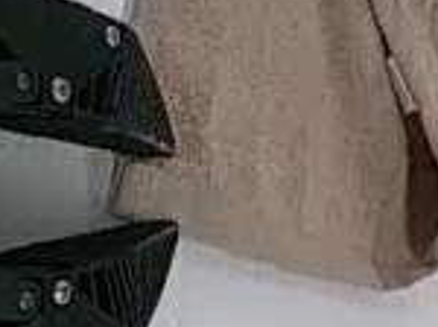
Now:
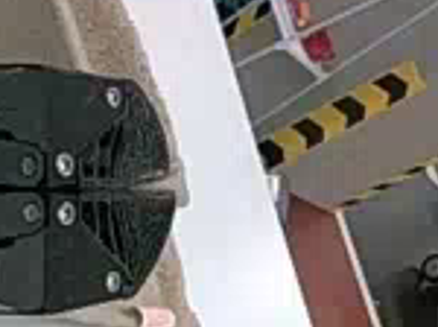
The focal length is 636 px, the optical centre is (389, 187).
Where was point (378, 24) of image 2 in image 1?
out of view
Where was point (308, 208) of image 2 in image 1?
out of view
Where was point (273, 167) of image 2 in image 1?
out of view
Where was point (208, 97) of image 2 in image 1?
out of view
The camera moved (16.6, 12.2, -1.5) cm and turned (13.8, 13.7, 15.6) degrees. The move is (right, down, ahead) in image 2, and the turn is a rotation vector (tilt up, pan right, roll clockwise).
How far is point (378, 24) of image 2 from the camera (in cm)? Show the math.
Same point in image 1: out of view, so can't triangulate
Estimated depth: about 248.6 cm
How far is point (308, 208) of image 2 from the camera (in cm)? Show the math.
Same point in image 1: out of view, so can't triangulate
Estimated depth: about 306.5 cm
